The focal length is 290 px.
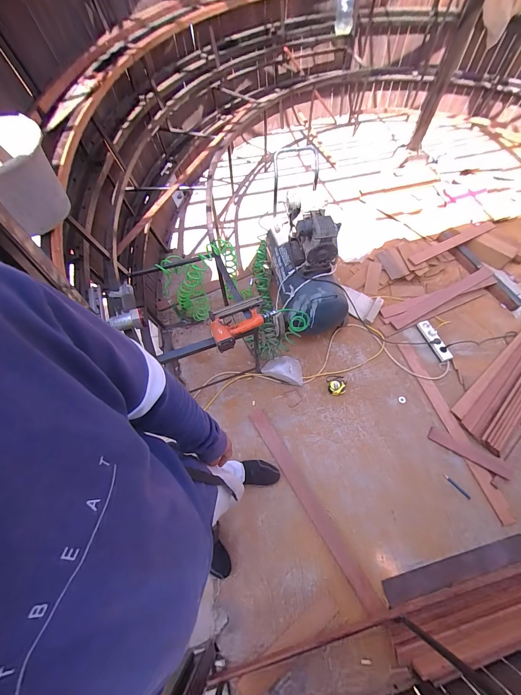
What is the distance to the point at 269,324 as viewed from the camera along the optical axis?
1.542 m

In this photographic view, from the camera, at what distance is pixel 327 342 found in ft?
5.066

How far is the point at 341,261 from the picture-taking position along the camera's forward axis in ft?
5.986

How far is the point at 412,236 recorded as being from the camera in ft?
6.624

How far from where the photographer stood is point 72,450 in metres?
0.206

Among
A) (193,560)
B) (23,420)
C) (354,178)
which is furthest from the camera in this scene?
(354,178)

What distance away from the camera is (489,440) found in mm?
1294

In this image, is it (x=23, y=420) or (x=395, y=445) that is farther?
(x=395, y=445)

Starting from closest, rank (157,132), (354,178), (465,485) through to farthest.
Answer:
(465,485) < (157,132) < (354,178)

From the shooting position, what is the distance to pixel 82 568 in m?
0.200

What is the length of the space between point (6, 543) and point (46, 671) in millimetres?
90

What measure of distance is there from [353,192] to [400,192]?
1.192 ft

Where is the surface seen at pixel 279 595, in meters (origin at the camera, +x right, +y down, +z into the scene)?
(0.069, 0.901, 1.061)

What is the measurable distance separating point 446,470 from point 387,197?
192.5 cm

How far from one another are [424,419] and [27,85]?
2.183m

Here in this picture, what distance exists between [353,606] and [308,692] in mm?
271

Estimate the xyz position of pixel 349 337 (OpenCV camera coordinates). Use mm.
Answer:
(474, -51, 1552)

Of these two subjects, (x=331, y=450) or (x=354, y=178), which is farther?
(x=354, y=178)

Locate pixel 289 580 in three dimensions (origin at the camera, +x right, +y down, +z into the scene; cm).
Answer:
(10.6, 86.2, 108.2)

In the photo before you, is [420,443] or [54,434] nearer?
[54,434]

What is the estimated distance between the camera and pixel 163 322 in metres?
1.583

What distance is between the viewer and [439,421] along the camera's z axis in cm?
134.6

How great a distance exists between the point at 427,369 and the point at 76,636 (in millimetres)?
1595
